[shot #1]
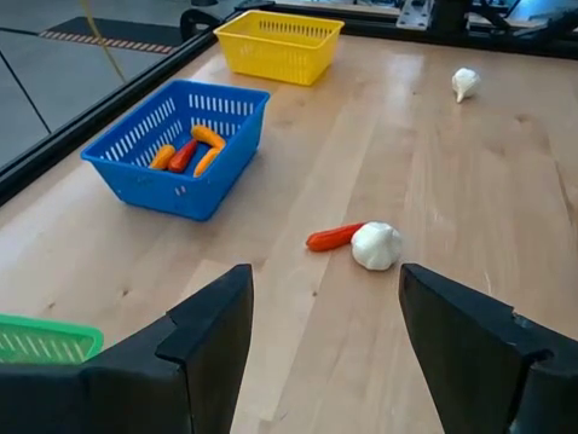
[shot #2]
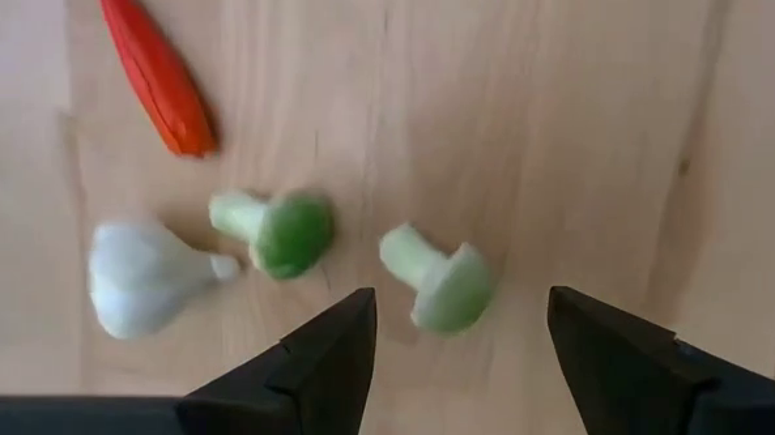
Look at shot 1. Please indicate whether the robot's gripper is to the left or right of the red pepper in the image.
Right

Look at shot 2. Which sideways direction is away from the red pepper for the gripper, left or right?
Right

